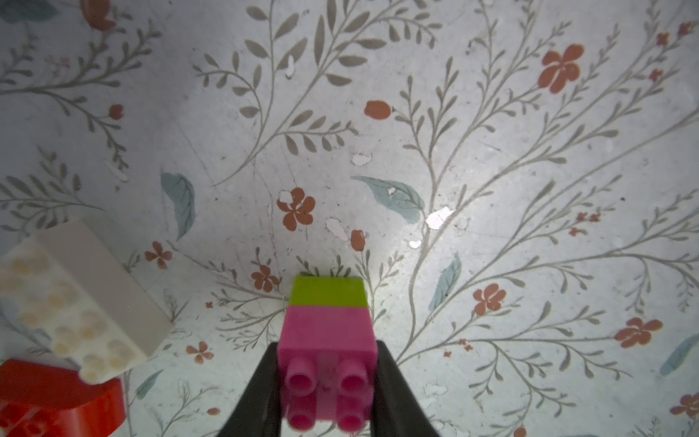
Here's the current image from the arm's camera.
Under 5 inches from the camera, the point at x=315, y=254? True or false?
True.
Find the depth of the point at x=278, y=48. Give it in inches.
3.0 inches, roughly.
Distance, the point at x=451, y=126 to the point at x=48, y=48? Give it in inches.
About 5.2 inches.
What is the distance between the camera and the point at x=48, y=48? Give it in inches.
Approximately 3.1 inches.
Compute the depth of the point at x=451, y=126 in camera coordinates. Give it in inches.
Around 3.2 inches.
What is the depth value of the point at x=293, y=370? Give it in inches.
That's 2.6 inches.
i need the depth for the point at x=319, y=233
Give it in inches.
Somewhere near 3.9 inches.
